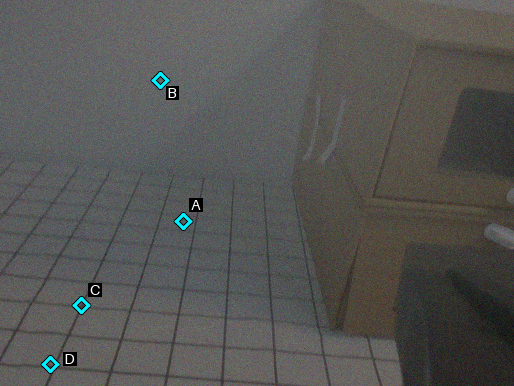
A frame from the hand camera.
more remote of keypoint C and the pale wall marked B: The pale wall marked B.
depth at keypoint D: 0.420 meters.
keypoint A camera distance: 0.652 meters.
